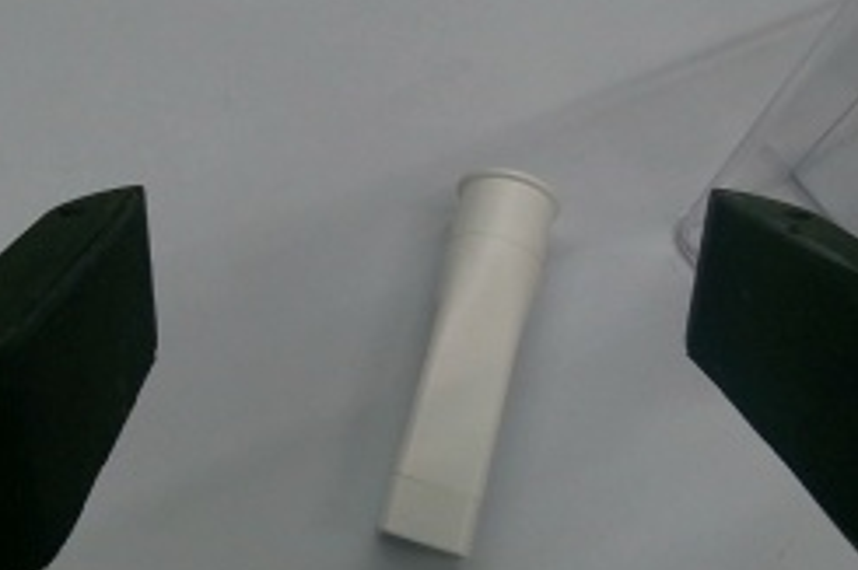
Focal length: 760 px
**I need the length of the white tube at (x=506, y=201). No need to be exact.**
0.09 m.

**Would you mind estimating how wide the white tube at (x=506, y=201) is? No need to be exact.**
Close to 0.02 m.

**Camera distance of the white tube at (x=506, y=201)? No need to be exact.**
0.18 m from the camera.

